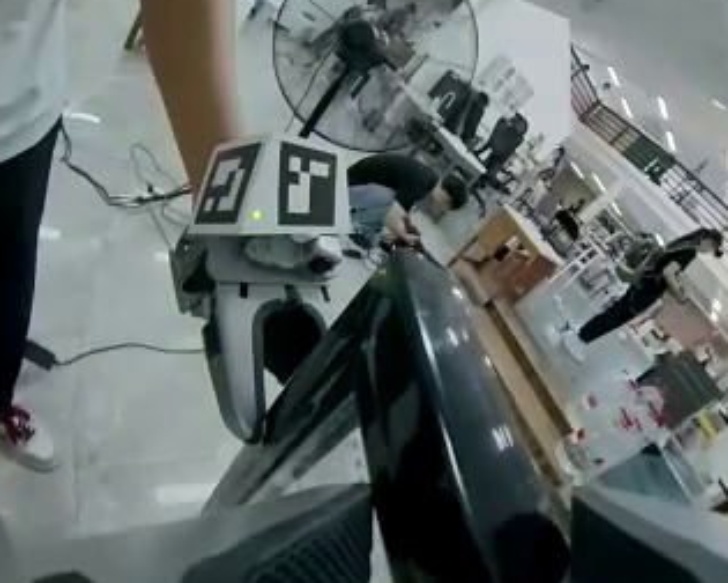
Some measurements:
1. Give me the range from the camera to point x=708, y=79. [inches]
approximately 62.8 inches
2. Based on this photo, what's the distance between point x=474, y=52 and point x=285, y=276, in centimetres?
approximately 568.0 centimetres
